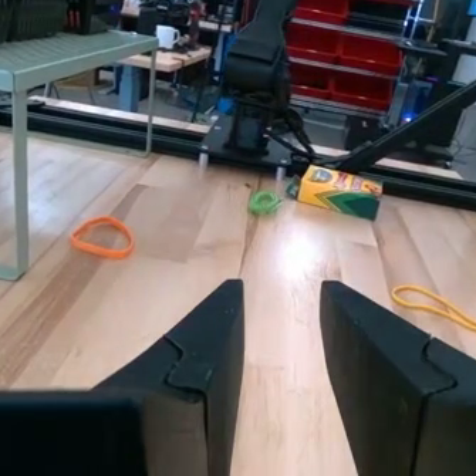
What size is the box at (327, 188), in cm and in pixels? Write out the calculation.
Physical size ≈ 10.1 cm
Endpoints: (295, 181), (378, 201)
Apparent size = sqrt((378 - 295)^2 + (201 - 181)^2) = 85 px
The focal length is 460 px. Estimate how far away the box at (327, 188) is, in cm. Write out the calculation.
Distance from the camera = focal length * physical size / apparent size = 460 * 10.1 / 85 = 54.7 cm
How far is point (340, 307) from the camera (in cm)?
8.8
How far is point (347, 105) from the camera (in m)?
3.751
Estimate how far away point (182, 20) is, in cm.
217.7
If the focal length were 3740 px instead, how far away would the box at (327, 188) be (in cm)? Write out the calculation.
Distance from the camera = focal length * physical size / apparent size = 3740 * 10.1 / 85 = 444.4 cm
